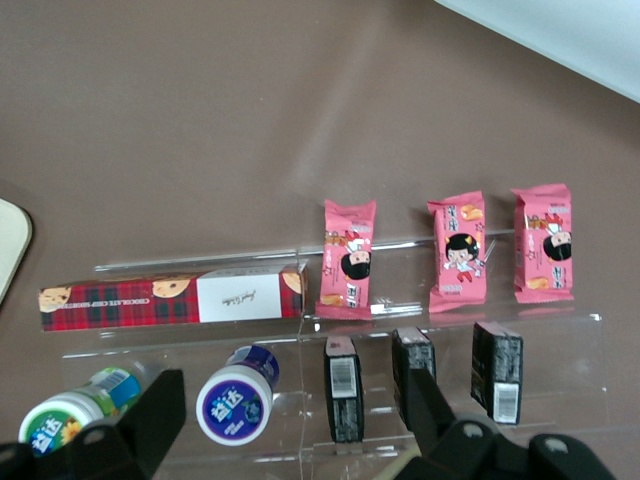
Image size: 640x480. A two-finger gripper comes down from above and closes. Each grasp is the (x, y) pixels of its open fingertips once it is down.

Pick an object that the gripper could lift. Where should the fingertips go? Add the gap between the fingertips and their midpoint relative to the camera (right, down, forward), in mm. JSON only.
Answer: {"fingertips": [[314, 388], [372, 383]], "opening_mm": 52, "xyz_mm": [17, 130, 343]}

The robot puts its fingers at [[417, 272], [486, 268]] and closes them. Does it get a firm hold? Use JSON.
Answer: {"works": true}

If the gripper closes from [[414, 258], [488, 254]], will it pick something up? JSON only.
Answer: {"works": true}

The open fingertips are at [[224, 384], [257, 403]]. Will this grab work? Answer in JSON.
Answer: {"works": false, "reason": "too_narrow"}

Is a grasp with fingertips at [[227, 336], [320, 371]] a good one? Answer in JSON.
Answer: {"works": false, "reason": "slips"}

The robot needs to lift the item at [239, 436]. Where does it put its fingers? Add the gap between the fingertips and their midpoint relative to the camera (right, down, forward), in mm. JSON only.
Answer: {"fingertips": [[200, 371], [281, 417]], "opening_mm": 78, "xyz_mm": [-69, 128, 319]}

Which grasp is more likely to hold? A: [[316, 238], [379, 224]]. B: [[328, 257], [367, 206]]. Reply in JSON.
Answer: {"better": "A", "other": "too_narrow"}

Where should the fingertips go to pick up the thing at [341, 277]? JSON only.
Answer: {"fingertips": [[315, 236], [378, 243]]}

